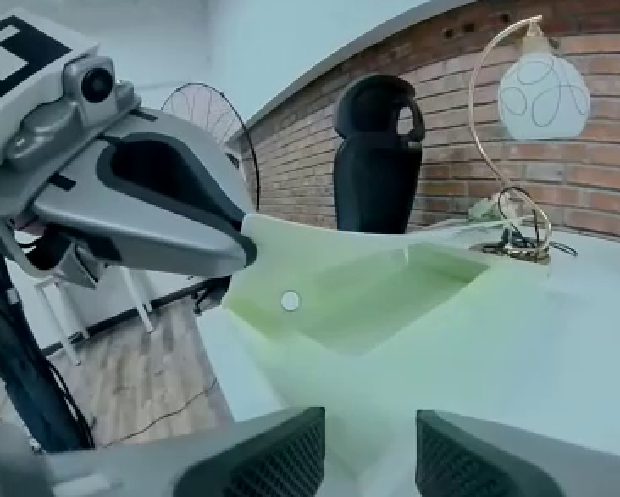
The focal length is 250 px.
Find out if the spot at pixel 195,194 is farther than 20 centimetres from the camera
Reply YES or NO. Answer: NO
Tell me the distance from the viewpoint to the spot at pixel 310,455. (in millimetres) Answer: Close to 84 millimetres.
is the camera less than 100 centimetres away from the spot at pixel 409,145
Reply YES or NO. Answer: YES
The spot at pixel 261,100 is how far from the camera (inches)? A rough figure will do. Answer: Around 65 inches.
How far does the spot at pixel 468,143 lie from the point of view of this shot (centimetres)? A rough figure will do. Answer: 71 centimetres, roughly.
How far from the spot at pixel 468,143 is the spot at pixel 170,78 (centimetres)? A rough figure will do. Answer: Somewhere around 288 centimetres.
